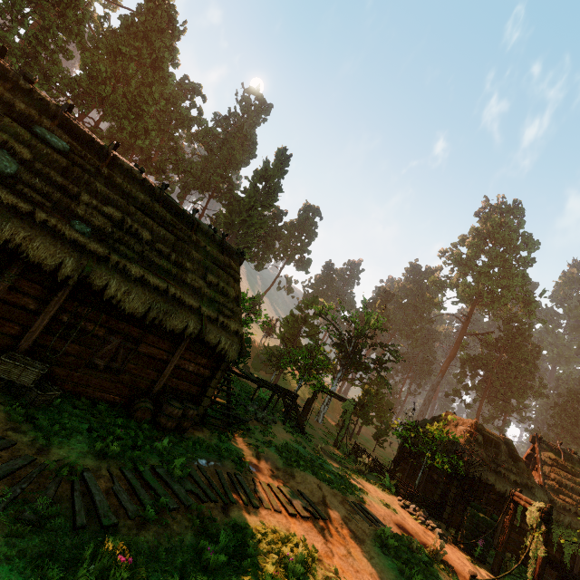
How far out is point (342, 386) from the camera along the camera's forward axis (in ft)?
186

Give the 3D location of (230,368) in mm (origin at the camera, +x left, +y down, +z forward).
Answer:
(3176, 4194, 15516)

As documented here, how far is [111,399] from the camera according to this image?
9352 mm

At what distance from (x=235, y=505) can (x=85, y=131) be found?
13223 mm

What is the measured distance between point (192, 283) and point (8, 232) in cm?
546

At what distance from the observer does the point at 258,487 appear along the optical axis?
9281 millimetres

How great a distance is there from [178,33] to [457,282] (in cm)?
6066

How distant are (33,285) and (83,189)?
3.58 metres

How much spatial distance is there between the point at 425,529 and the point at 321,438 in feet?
31.4

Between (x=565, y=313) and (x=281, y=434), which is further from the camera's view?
(x=565, y=313)

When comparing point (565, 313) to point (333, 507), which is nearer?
point (333, 507)

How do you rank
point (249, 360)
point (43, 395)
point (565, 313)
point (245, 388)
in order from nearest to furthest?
point (43, 395), point (245, 388), point (249, 360), point (565, 313)

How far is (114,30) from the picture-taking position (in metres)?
31.0

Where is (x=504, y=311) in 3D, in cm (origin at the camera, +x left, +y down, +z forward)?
(-4280, 425, 5791)

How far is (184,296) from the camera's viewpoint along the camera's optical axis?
34.4 ft

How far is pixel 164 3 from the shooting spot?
31.4 m

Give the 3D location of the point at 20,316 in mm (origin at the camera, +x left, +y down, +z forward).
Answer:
(7009, 695, 7539)

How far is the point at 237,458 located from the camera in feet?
34.7

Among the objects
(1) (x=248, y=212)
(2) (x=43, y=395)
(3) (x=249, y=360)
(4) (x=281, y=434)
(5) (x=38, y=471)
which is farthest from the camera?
(1) (x=248, y=212)

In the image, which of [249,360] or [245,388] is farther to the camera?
[249,360]

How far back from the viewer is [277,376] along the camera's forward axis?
40.8 m

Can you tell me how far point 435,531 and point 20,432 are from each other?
17.3 metres

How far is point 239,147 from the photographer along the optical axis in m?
53.3
